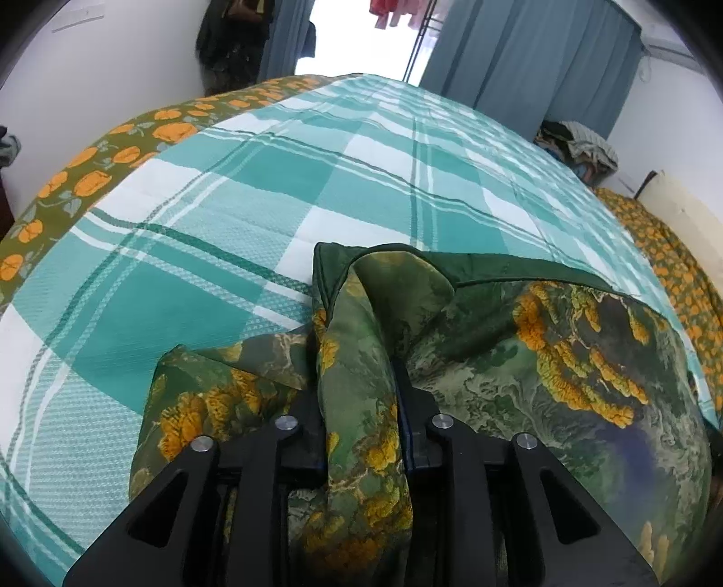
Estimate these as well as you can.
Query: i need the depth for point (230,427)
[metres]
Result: 0.084 metres
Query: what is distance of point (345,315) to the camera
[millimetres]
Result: 100 millimetres
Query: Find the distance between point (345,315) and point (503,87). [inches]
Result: 71.3 inches
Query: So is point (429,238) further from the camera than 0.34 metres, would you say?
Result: no
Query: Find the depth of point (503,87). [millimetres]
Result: 1076 millimetres
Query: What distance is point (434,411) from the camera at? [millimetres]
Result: 83 millimetres
